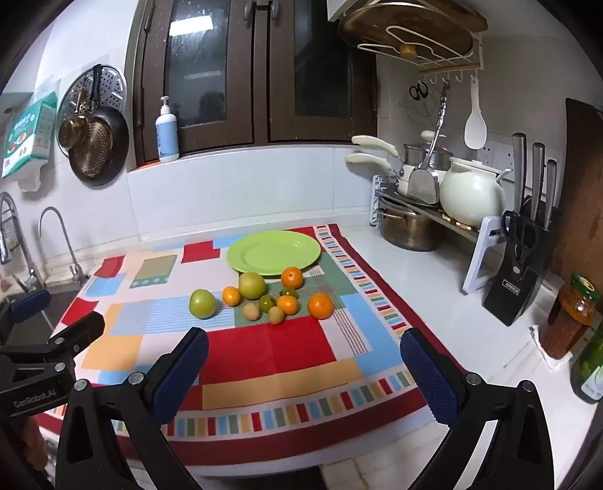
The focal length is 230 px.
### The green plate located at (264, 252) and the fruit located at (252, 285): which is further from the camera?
The green plate

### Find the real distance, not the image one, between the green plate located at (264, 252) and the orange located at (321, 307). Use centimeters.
25.9 cm

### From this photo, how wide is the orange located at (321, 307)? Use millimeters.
43 mm

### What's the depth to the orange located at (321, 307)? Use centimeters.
35.2 cm

